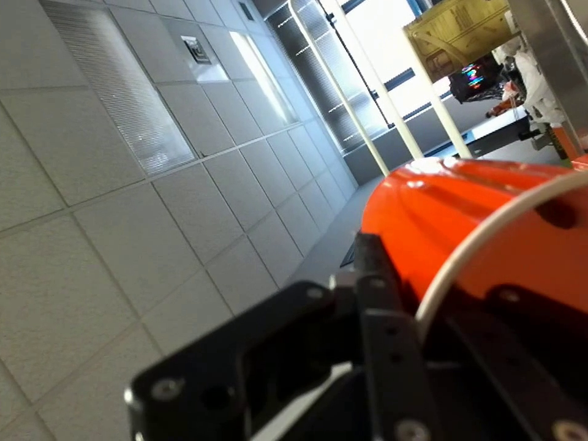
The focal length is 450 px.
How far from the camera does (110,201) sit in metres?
2.656

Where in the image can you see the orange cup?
(427, 215)

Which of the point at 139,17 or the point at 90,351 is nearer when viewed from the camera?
the point at 90,351

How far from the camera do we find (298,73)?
6524 mm

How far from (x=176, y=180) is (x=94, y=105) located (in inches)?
28.68

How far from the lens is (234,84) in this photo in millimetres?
4614

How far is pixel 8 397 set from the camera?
182.4cm

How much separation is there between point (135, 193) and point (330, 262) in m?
2.256

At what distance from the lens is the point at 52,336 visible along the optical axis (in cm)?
206.6

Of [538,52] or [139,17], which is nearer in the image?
[538,52]

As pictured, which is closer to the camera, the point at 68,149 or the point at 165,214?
the point at 68,149

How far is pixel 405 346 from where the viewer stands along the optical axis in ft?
0.303

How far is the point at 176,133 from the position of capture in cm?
346.3

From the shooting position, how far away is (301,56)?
6.563 m

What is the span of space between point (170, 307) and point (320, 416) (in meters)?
2.817

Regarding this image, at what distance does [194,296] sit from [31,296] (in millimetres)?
1072

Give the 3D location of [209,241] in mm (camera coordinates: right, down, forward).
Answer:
(-626, 151, 3308)

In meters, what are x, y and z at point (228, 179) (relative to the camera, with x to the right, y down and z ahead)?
(-0.559, -0.349, 3.844)
